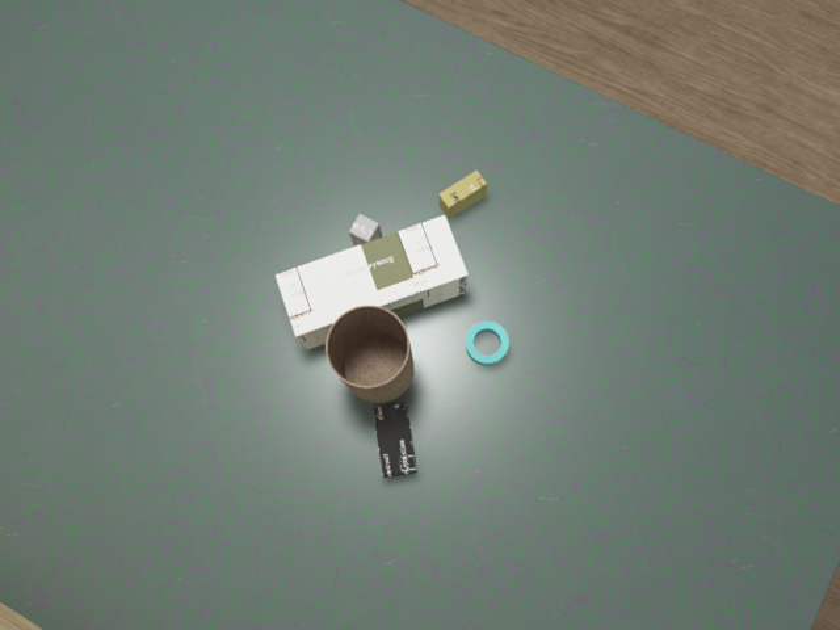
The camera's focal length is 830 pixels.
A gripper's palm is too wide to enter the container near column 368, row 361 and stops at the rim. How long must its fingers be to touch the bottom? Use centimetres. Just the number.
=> 13
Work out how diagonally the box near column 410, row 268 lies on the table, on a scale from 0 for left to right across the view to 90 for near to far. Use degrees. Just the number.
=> 20
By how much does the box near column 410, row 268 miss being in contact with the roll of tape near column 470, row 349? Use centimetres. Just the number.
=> 4
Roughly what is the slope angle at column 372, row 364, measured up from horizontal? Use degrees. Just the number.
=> 0
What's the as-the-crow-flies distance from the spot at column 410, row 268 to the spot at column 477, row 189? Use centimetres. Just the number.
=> 14
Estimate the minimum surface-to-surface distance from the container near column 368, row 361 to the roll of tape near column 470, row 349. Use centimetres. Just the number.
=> 6
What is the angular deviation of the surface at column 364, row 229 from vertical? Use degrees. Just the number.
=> 89
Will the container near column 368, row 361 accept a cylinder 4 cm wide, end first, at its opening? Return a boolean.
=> true
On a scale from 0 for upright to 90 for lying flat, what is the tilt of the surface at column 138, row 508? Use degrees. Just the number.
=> 90
